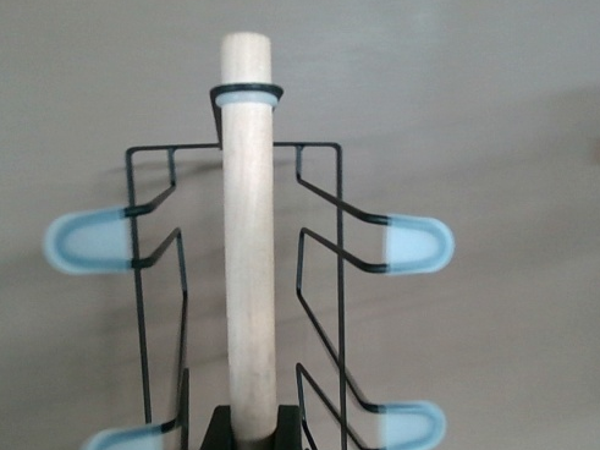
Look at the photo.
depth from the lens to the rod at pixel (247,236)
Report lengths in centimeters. 13.3 cm
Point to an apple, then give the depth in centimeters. not found
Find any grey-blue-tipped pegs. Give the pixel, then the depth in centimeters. (88,243), 14.7 cm
